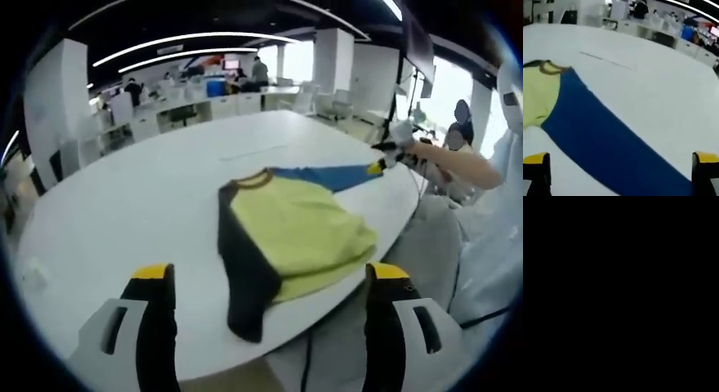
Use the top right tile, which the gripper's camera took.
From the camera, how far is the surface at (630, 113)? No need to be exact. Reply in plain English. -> The photo places the surface at (630, 113) at a depth of 28 cm.
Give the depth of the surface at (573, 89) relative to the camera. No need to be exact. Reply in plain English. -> From the lens, the surface at (573, 89) is about 30 cm away.
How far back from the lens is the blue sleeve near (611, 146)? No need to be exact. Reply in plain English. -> In camera coordinates, the blue sleeve near (611, 146) has a depth of 20 cm.
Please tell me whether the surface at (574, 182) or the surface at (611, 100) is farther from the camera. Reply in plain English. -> Comparing the surface at (611, 100) and the surface at (574, 182), the more distant object is the surface at (611, 100).
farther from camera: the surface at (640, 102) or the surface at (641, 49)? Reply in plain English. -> Of the surface at (640, 102) and the surface at (641, 49), the one sitting further away is the surface at (641, 49).
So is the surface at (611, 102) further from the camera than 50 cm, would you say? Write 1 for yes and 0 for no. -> 0
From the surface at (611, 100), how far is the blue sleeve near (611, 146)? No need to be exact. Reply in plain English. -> Measured in 3D, the distance from the surface at (611, 100) to the blue sleeve near (611, 146) is 12 cm.
